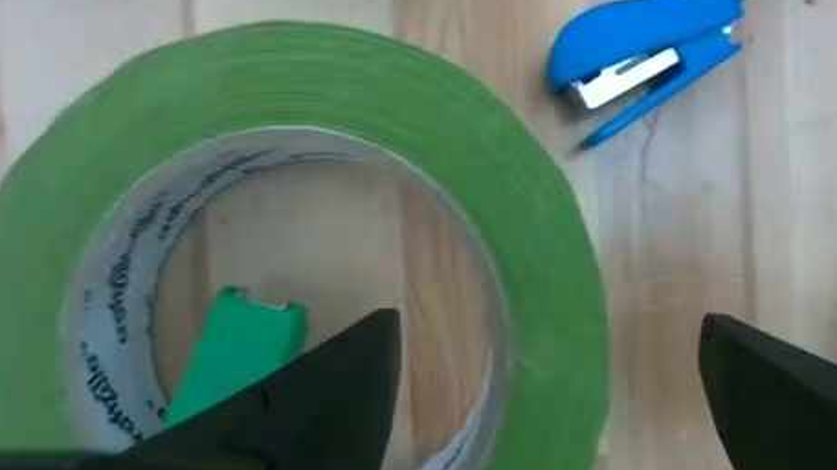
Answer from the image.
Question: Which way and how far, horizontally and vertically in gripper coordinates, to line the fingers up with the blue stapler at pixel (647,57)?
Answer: right: 1.9 cm, up: 4.7 cm

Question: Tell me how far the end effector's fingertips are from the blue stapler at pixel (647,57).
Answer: 5.7 cm

